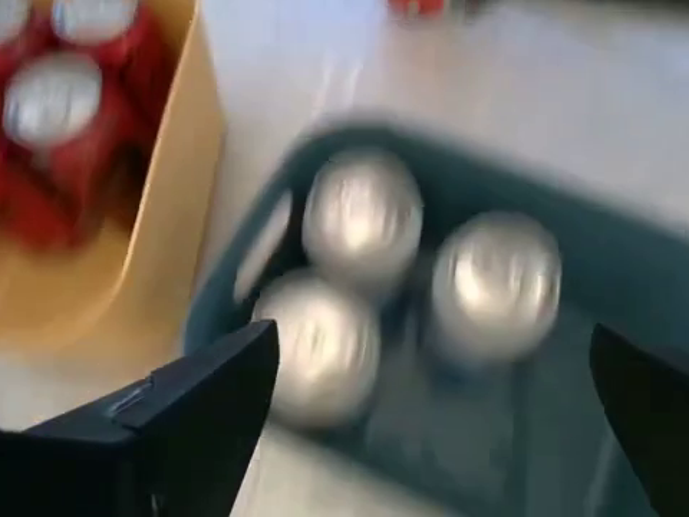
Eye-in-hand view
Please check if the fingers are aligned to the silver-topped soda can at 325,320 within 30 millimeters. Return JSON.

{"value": false}

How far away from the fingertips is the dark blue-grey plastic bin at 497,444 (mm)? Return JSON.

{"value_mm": 234}

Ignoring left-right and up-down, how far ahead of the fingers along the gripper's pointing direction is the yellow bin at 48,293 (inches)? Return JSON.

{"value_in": 8.6}

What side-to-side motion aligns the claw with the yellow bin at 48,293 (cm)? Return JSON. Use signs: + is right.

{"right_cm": -25.9}

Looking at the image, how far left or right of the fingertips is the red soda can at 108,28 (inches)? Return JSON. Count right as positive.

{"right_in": -7.2}

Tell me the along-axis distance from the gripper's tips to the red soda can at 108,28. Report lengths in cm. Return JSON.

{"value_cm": 22.7}

